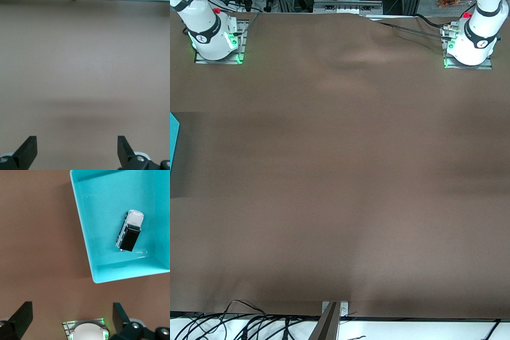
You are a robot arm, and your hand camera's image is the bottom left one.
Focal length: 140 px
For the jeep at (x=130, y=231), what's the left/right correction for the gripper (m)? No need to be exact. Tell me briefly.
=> 0.15 meters right.
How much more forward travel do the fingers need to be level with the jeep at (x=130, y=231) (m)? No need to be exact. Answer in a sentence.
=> The jeep at (x=130, y=231) is 0.26 meters ahead.
